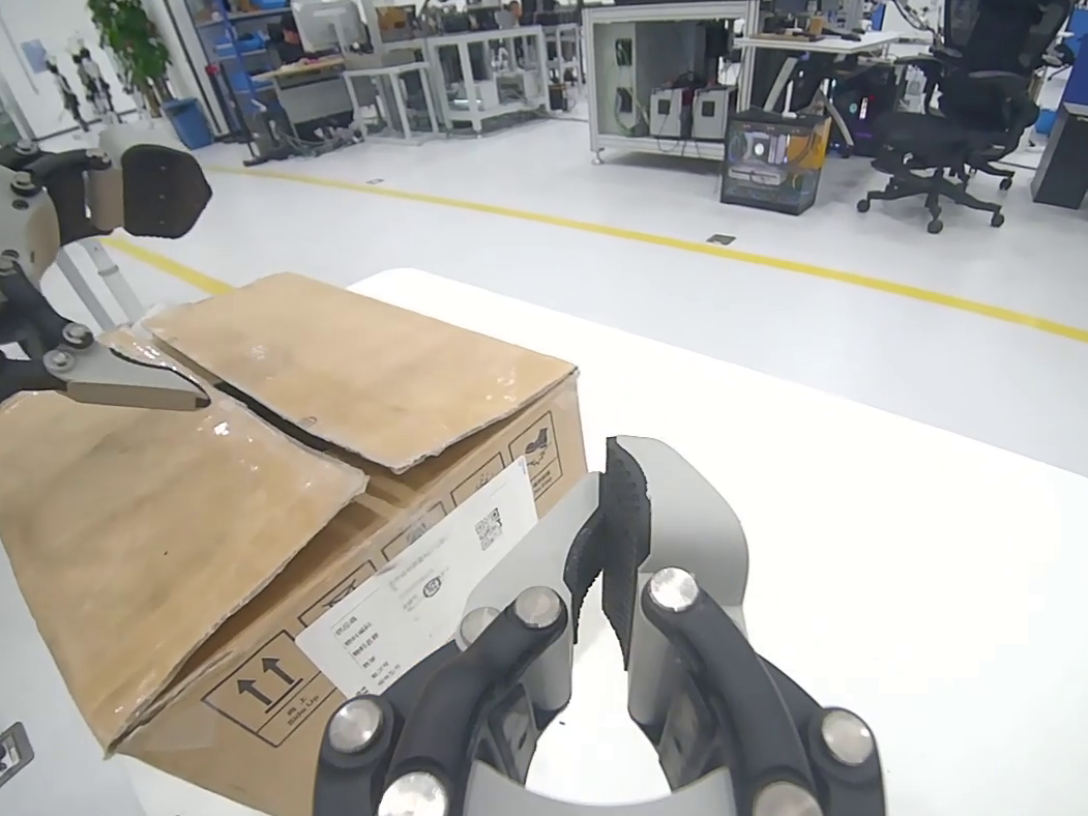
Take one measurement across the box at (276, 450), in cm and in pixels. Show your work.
Physical span ≈ 25.4 cm
Endpoints: (77, 704), (389, 307)
Span in the image = √((389 - 77)² + (704 - 307)²) = 505 px
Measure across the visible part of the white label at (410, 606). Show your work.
Physical span ≈ 12.5 cm
Endpoints: (326, 675), (534, 506)
Span in the image = √((534 - 326)² + (675 - 506)²) = 268 px
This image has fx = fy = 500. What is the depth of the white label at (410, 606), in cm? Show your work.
Distance = focal length × physical span / span in the image = 500 × 12.5 / 268 = 23.3 cm
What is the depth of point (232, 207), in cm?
333.3
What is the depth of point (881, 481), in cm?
41.2
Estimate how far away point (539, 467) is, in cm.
27.2
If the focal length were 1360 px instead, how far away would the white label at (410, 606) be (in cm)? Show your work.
Distance = focal length × physical span / span in the image = 1360 × 12.5 / 268 = 63.4 cm
